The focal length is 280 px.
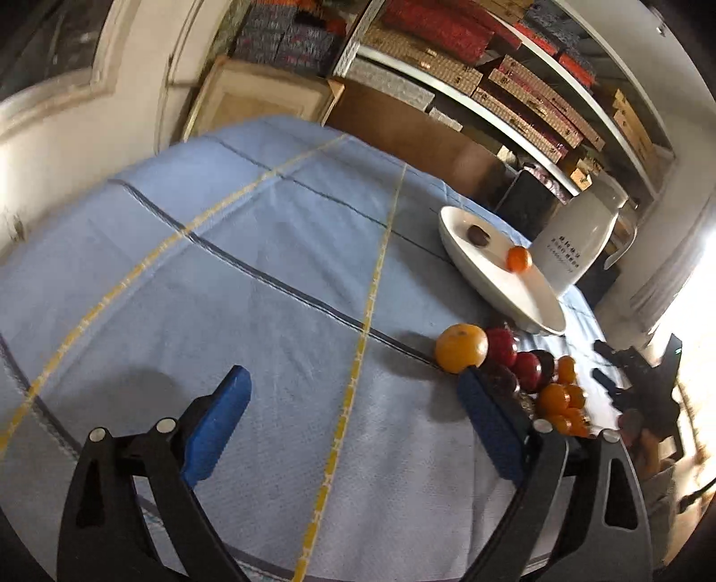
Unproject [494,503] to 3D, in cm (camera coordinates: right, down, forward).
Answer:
(9.7, 14.4, 13.0)

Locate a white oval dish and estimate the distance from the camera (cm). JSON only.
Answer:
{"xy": [528, 298], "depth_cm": 38.1}

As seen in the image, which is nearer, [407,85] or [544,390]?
[544,390]

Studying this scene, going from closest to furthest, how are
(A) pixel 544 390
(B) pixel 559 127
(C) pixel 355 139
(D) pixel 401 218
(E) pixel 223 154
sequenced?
1. (A) pixel 544 390
2. (E) pixel 223 154
3. (D) pixel 401 218
4. (C) pixel 355 139
5. (B) pixel 559 127

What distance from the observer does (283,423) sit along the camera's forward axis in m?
0.127

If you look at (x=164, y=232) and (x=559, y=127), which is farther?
(x=559, y=127)

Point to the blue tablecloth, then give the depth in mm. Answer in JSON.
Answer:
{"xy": [224, 269], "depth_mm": 178}

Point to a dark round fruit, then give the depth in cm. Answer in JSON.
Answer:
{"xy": [478, 235], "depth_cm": 40.4}

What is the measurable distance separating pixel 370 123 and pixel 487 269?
0.976m

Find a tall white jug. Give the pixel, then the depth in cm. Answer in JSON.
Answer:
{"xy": [577, 237], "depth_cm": 41.3}

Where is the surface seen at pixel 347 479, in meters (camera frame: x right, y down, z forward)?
(-0.003, 0.094, 0.118)

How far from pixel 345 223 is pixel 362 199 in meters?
0.083

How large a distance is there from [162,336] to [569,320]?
65.8 centimetres

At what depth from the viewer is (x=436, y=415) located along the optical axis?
0.557 feet

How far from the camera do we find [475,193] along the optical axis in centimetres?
114.8

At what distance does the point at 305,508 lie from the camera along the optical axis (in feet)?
0.326

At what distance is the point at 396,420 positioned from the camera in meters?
0.156

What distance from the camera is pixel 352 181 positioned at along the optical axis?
0.387 metres

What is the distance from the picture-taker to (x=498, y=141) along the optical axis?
1.056 meters

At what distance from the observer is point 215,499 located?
85 millimetres

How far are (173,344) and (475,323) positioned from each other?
266mm
